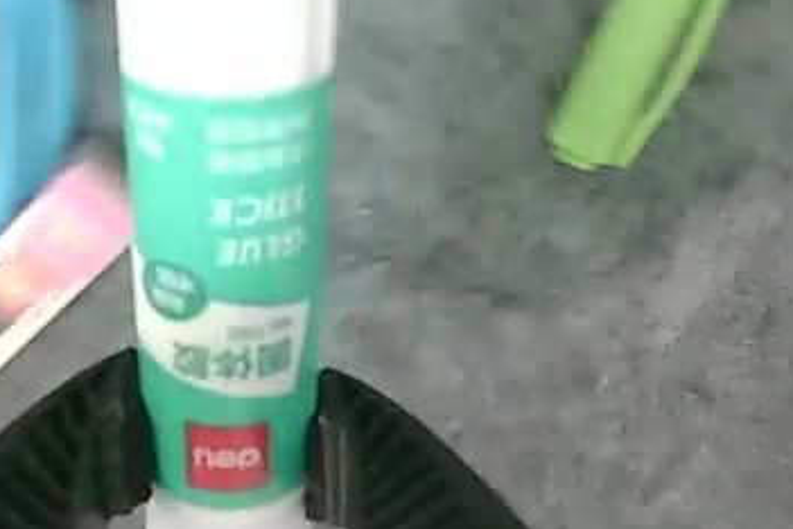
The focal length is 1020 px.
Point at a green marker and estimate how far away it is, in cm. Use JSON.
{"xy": [665, 1], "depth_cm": 16.1}
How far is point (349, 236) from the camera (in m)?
0.186
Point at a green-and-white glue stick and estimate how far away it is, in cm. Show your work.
Location: (227, 238)
Edges: (132, 272), (321, 272)
Size in the image = 321 - 132 = 189 px
Actual size ≈ 2.1 cm
Distance from the camera = focal length * actual size / size in the image = 1020 * 2.1 / 189 = 11.3 cm
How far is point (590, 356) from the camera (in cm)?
19.6
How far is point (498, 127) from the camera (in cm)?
17.9
